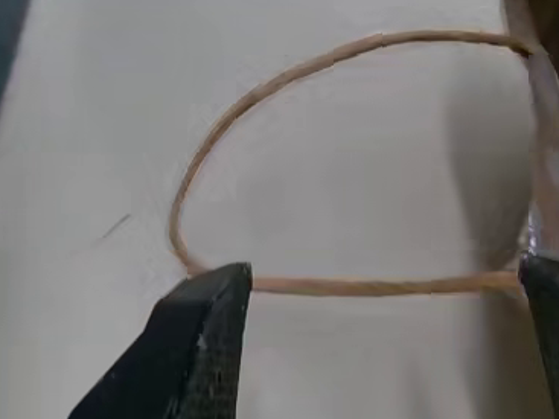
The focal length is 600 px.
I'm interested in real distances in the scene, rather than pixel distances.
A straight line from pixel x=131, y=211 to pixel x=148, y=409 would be 15.8 cm long.
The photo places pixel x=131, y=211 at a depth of 21.6 cm.
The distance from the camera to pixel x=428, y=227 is 23.2 cm.
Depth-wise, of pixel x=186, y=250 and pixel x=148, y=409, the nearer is pixel x=148, y=409.
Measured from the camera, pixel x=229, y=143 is 23.8 cm away.
